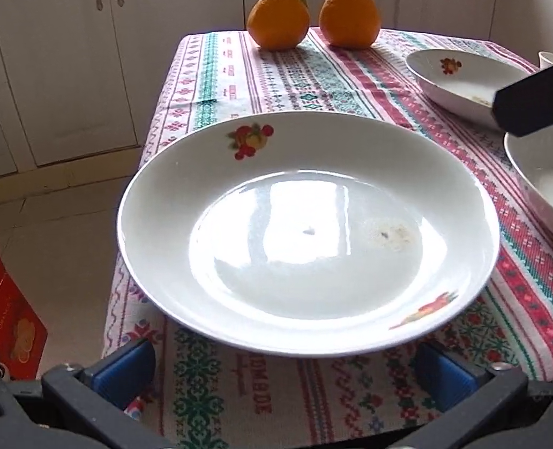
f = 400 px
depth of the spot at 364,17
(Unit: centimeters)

45 centimeters.

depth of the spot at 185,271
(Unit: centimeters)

18 centimeters.

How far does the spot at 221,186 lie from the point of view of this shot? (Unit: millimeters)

231 millimeters.

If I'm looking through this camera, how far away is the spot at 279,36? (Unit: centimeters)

45 centimeters.

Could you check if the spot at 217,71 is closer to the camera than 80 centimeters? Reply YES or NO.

YES.

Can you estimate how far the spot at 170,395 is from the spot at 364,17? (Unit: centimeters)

48 centimeters.

